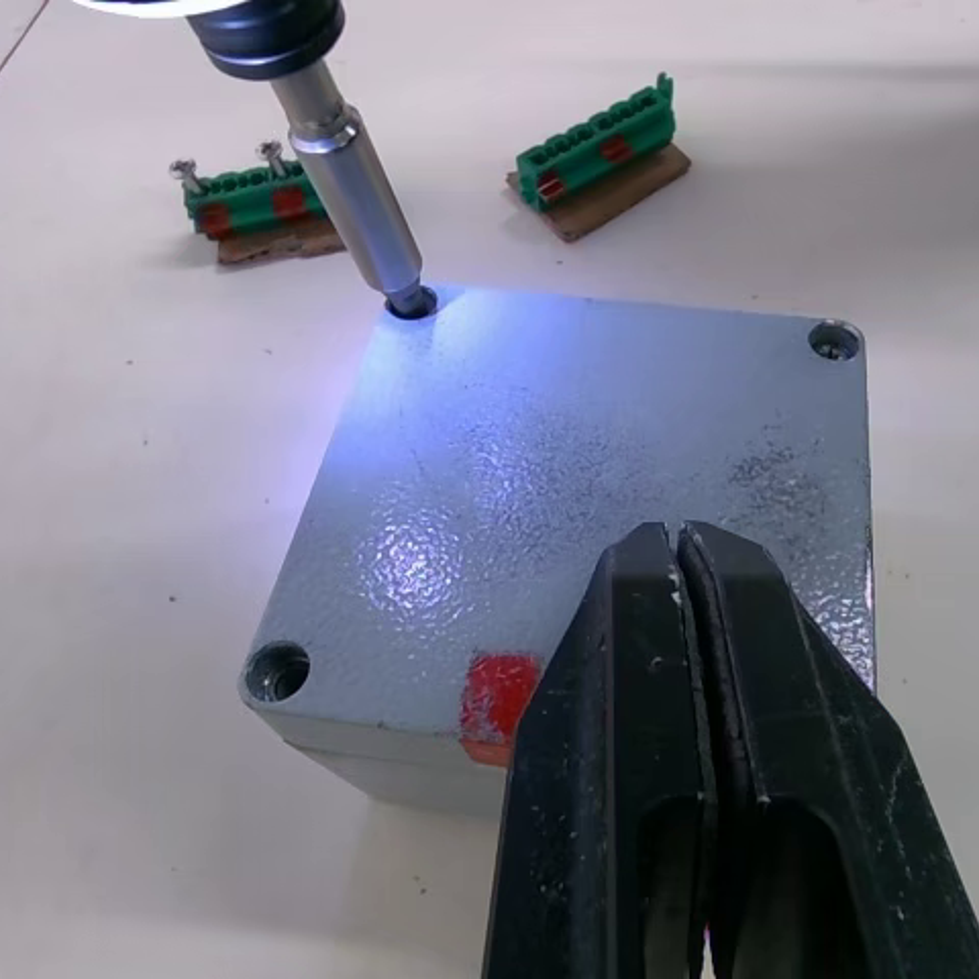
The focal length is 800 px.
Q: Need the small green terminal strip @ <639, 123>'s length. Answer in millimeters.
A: Best guess, 44mm.
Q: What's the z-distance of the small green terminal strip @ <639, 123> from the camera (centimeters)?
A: About 20.0cm.
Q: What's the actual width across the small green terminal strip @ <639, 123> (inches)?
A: Around 0.6in across.
